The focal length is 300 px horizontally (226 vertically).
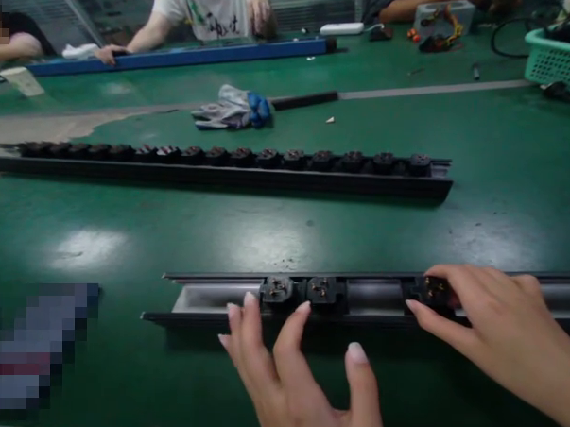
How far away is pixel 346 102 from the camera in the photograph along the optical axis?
0.699m

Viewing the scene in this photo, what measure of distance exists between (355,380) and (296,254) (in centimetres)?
20.4

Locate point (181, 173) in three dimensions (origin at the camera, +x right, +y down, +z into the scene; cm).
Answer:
(-15.8, -8.0, 49.2)

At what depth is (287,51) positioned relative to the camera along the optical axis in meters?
1.002

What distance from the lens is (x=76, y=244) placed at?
443 millimetres

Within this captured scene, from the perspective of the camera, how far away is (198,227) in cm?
43.5

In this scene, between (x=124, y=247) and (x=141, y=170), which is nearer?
(x=124, y=247)

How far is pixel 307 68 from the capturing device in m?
0.940

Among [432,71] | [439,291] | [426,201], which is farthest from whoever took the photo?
[432,71]

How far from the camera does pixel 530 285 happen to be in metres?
0.198

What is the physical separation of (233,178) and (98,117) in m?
0.620

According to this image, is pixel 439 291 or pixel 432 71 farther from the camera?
pixel 432 71

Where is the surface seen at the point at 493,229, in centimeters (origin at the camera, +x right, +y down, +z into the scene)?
(26.0, 2.6, 33.9)

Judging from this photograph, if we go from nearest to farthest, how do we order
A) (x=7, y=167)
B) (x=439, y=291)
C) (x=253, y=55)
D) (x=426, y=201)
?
1. (x=439, y=291)
2. (x=426, y=201)
3. (x=7, y=167)
4. (x=253, y=55)

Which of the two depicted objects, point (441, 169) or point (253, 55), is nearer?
point (441, 169)

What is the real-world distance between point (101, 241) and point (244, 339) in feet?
1.098

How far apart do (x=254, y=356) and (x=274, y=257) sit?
180 millimetres

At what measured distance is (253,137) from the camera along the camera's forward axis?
619mm

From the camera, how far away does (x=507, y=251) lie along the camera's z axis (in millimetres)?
307

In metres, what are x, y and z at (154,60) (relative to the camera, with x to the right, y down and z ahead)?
(-0.420, -0.661, 1.095)

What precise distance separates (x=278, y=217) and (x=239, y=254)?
8.9cm

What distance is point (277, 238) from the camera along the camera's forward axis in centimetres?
38.8

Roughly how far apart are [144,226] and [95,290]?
0.130m
